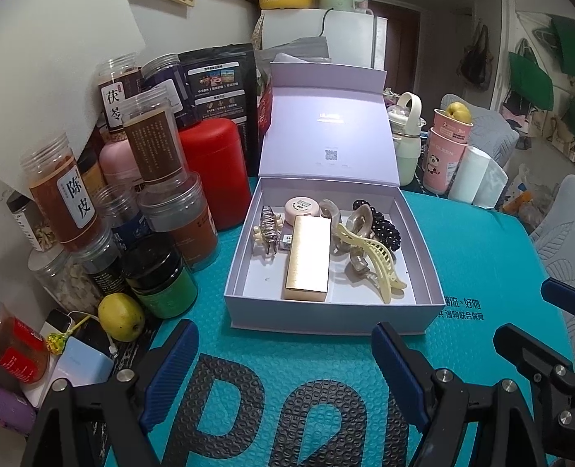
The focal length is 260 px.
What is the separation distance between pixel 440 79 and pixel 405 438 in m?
3.305

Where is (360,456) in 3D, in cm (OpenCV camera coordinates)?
(6.7, 19.4, 15.3)

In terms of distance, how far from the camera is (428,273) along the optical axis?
25.8cm

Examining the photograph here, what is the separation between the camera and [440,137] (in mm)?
409

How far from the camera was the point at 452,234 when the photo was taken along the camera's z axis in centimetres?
36.9

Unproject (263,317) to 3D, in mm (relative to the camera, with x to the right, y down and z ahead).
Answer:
(-23, 83, 239)

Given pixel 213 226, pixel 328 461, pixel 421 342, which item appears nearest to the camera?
pixel 328 461

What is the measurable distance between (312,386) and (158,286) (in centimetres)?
18.2

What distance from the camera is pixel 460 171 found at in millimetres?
428

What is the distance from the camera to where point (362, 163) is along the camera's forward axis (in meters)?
0.383

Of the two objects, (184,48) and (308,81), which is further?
(184,48)

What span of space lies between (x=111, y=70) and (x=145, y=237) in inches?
8.82

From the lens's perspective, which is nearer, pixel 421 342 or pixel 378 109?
pixel 421 342

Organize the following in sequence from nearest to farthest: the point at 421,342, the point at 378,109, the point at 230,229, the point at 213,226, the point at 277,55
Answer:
1. the point at 421,342
2. the point at 213,226
3. the point at 230,229
4. the point at 378,109
5. the point at 277,55

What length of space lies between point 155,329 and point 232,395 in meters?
0.122

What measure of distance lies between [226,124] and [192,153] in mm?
64

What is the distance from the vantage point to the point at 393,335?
0.308ft

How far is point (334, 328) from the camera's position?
0.799ft

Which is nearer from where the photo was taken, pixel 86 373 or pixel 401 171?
pixel 86 373

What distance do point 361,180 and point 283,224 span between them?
139 mm

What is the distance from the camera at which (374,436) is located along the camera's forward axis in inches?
6.55

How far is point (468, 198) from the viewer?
442 millimetres

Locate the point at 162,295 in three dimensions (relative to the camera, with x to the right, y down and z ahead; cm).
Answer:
(-13.0, 6.3, 23.7)
